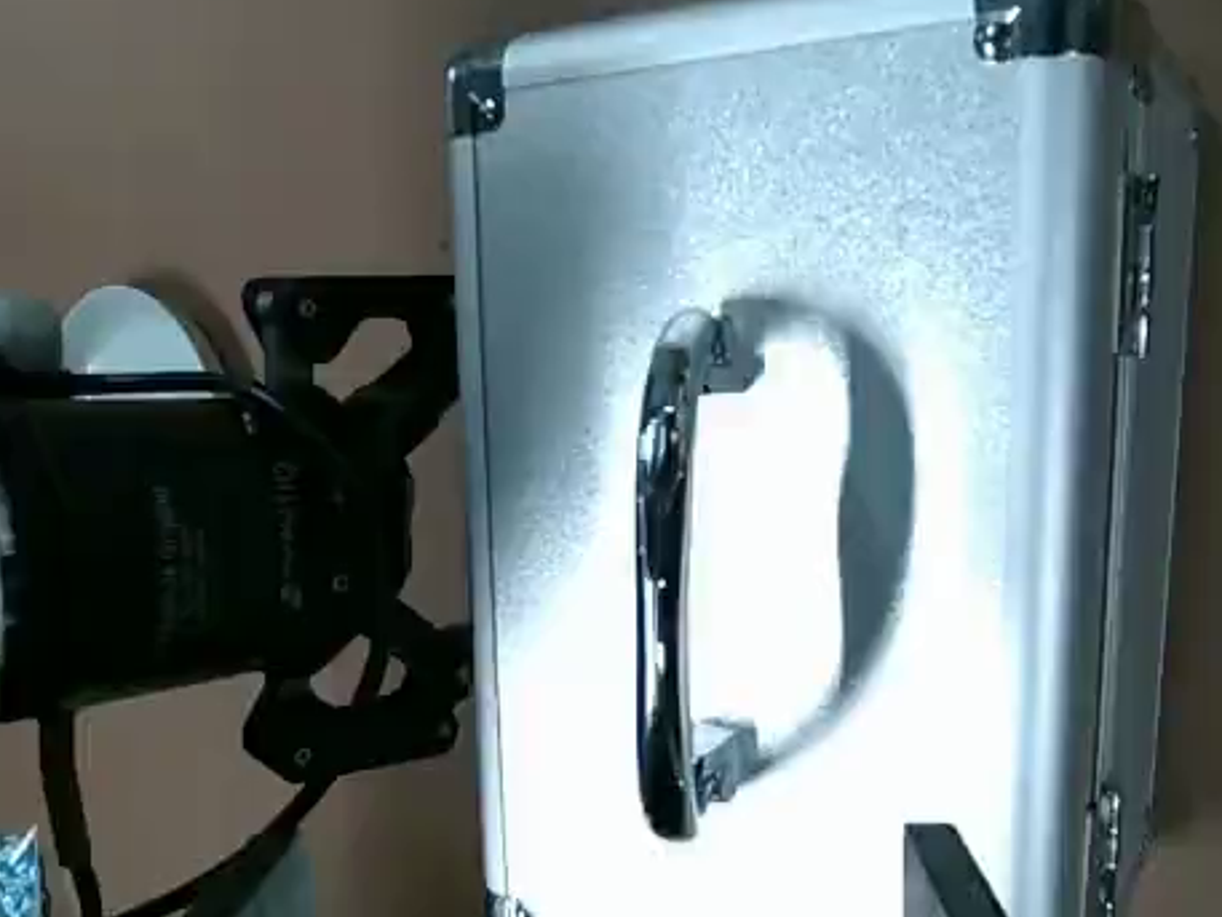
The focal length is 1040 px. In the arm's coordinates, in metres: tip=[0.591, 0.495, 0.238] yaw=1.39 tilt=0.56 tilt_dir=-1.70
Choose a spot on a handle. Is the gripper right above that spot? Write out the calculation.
Handle: at (707, 348)
Spot straight below the gripper: (836, 678)
Error right in the picture ~ -0.019 m
Error up in the picture ~ 0.071 m
Picture right, in the arm's axes = (cos(yaw), sin(yaw)) = (cos(1.39), sin(1.39)) = (0.180, 0.984)
Picture up, in the arm's axes = (-sin(yaw), cos(yaw)) = (-0.984, 0.180)
Move = error right * picture right + error up * picture up = -0.019 * (0.180, 0.984) + 0.071 * (-0.984, 0.180) = (-0.073, -0.006) m
Goal = tip + move = (0.591, 0.495) + (-0.073, -0.006) = (0.518, 0.489) m
Distance to move = sqrt((-0.073)**2 + (-0.006)**2) = 0.073 m
Lined up (within 0.02 m)? 0.073 >= 0.02, so no
